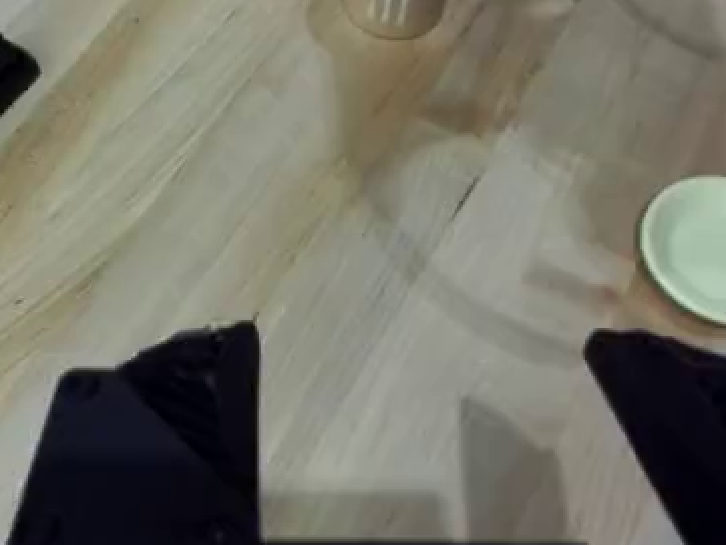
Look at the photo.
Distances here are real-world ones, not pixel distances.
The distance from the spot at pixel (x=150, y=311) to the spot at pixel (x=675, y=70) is 12.6 in.
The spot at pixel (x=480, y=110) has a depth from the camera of 16.3 in.
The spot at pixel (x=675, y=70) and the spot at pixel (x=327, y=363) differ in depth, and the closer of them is the spot at pixel (x=327, y=363).
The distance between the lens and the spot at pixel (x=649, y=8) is 18.0 in.
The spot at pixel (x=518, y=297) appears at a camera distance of 14.6 in.
